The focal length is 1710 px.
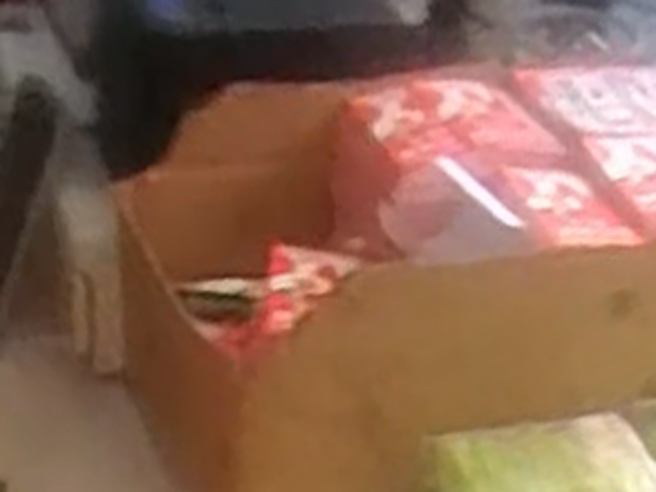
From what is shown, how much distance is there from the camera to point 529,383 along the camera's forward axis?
837 millimetres

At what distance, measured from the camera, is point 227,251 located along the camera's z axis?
100.0 cm

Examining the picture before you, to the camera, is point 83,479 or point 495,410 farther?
point 83,479

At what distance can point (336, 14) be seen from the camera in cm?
92.1

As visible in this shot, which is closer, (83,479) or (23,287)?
(83,479)

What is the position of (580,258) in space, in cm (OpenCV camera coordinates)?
(12.1, 0.6, 81.2)

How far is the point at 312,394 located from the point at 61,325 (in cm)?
25.7

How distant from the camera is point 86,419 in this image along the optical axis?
0.97 m

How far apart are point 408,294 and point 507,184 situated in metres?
0.12

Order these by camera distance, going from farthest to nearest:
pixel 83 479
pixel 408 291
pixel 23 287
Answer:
1. pixel 23 287
2. pixel 83 479
3. pixel 408 291

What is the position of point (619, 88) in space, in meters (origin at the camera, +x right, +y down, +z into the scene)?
(0.165, -0.089, 0.959)

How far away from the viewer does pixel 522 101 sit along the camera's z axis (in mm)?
940

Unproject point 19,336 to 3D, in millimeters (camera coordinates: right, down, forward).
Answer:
(-184, 54, 1037)

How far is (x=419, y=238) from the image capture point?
2.954 feet

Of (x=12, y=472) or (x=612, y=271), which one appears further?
(x=12, y=472)

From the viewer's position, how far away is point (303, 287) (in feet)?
2.94

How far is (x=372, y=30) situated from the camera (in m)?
0.93

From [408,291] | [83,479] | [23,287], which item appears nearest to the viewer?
[408,291]

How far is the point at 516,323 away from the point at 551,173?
0.11 metres

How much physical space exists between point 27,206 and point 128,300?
9.1 cm

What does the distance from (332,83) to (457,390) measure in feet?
0.67

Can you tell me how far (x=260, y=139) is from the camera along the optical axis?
0.96m

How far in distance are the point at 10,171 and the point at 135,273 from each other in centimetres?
12.7
